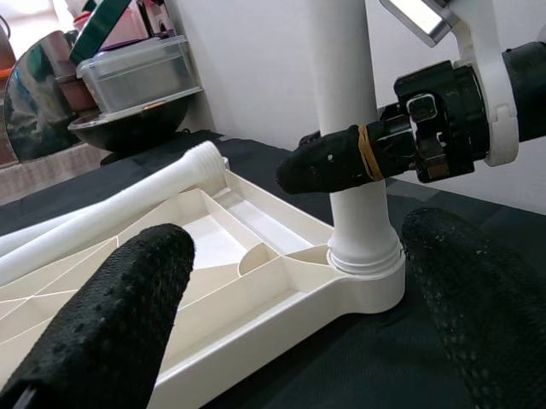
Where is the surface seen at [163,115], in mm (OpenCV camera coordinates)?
(-279, -218, 872)

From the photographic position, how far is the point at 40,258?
14.88 inches

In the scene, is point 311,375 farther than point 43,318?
No

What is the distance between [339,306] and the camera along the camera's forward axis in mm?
233

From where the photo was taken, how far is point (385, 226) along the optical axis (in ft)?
0.753

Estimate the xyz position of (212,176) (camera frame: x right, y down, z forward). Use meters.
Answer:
(-0.082, -0.034, 0.465)

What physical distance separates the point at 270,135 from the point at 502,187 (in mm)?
419

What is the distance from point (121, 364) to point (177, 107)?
0.897 meters

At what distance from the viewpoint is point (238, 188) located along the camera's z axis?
1.480 feet

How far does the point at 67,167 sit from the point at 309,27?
1.127m

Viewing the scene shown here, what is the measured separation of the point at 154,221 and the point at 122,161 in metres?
0.419

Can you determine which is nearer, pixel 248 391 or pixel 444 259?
pixel 444 259

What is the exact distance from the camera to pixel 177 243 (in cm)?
9.0

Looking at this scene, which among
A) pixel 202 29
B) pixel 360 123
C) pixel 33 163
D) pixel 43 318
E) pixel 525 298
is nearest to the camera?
pixel 525 298

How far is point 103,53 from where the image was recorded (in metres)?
0.813

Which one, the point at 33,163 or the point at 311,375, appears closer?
the point at 311,375

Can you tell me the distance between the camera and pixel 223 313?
9.93 inches

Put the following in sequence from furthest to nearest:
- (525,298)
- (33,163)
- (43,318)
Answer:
(33,163), (43,318), (525,298)

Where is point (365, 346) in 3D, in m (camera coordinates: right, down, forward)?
(0.055, 0.088, 0.212)

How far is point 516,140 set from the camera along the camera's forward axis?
157 millimetres

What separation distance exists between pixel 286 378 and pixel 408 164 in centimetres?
14.0

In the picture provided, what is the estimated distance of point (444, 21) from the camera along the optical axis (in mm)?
168

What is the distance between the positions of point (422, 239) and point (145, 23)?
1015mm
